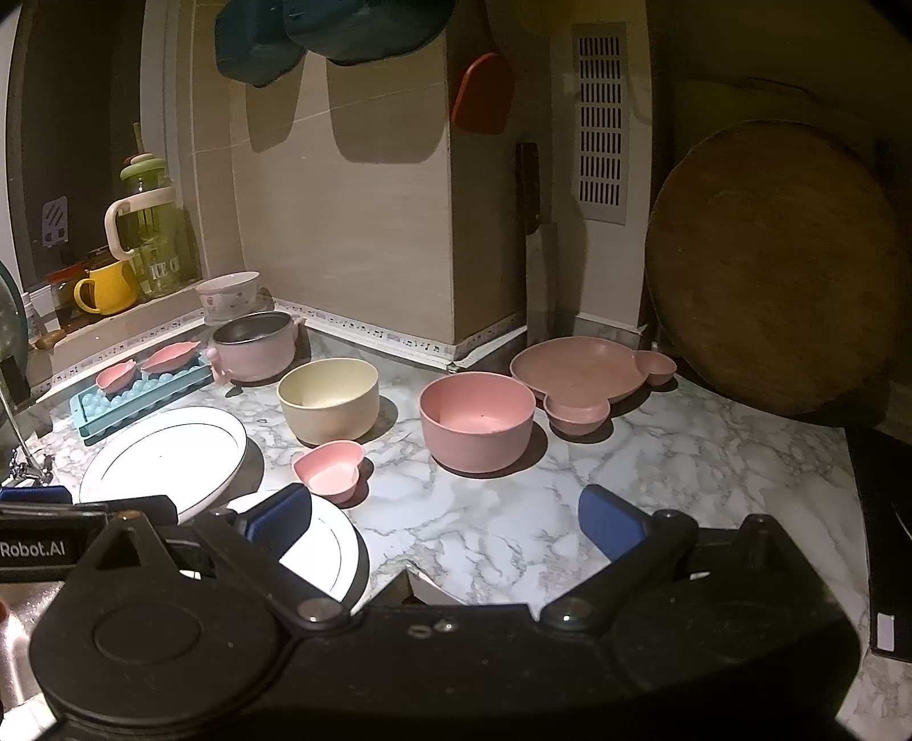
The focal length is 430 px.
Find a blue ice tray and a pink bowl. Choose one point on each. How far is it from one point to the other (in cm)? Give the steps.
Blue ice tray: at (100, 415), depth ≈ 45.5 cm
Pink bowl: at (476, 418), depth ≈ 46.4 cm
Gap across the image ≈ 52.6 cm
Depth gap = 46.4 - 45.5 = 0.9 cm
Straight-line distance = √(gap across the image² + depth gap²) = √(52.6² + 0.9²) = 52.6 cm
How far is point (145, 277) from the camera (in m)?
0.569
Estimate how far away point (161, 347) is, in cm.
60.8
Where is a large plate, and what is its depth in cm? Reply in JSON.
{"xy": [185, 454], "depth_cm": 40.9}
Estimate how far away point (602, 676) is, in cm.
4.3
